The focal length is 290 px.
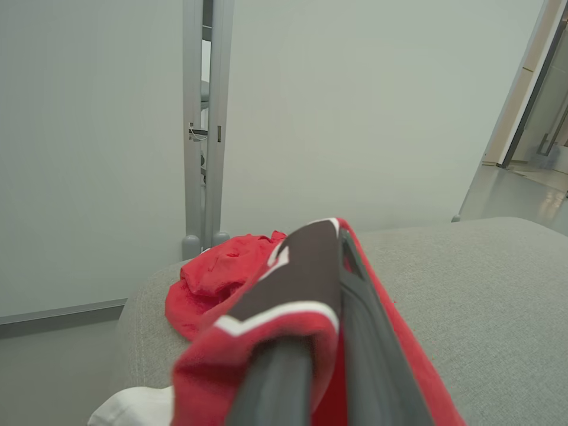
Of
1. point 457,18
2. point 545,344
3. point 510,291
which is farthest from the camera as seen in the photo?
point 457,18

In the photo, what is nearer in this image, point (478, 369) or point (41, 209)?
point (478, 369)

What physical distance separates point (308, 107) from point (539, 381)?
643 millimetres

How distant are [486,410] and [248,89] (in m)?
0.654

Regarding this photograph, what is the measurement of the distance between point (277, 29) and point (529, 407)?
2.334 ft

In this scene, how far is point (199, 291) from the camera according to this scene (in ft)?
1.072

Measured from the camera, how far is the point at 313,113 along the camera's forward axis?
0.697 m

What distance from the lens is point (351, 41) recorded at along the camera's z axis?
0.648m

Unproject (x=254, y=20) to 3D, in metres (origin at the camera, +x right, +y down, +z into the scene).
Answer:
(-0.055, -0.367, 0.579)

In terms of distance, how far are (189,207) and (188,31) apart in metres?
0.351

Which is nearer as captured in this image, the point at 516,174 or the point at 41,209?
the point at 41,209

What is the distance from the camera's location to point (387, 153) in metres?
0.815

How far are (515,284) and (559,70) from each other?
4002 millimetres

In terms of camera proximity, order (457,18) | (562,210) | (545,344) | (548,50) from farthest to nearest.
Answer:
(548,50) → (562,210) → (457,18) → (545,344)

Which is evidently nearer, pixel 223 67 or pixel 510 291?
pixel 510 291

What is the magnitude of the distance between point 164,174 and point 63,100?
20.3 centimetres

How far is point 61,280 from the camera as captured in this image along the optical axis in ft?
2.186

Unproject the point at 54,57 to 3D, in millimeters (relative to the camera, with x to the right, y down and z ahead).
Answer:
(-375, -254, 517)

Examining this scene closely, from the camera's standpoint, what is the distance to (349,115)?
0.725 metres

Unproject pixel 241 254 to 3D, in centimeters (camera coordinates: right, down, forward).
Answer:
(-4.7, 4.7, 33.1)

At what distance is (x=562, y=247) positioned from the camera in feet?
1.976

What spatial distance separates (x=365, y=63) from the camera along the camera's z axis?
0.679 metres

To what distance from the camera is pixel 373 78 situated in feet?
2.306
